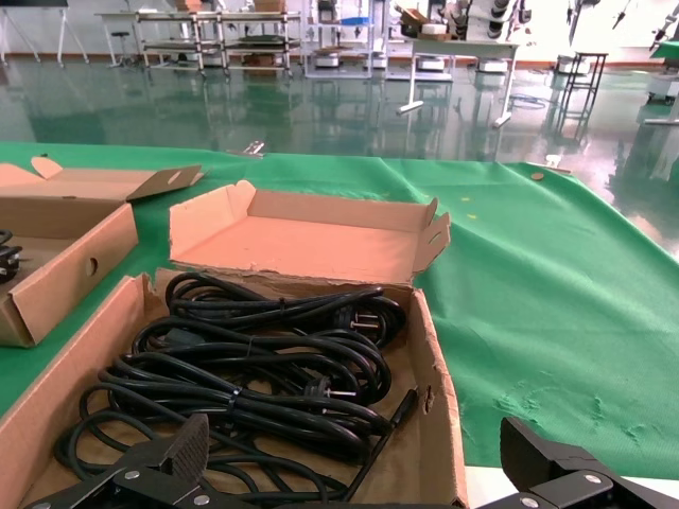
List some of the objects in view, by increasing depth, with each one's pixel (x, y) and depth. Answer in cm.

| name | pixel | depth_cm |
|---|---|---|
| white table | [485, 486] | 24.4 |
| black power cable | [308, 372] | 29.5 |
| black power cable | [9, 255] | 41.1 |
| brown cardboard box | [272, 244] | 45.9 |
| brown cardboard box | [73, 227] | 47.8 |
| white table | [452, 48] | 294.7 |
| brown cardboard box | [412, 17] | 318.8 |
| black stool | [592, 88] | 394.4 |
| metal shelf rack | [393, 47] | 459.3 |
| metal shelf rack | [313, 27] | 461.9 |
| brown cardboard box | [255, 63] | 489.9 |
| metal shelf rack | [193, 44] | 490.2 |
| black stool | [124, 60] | 516.0 |

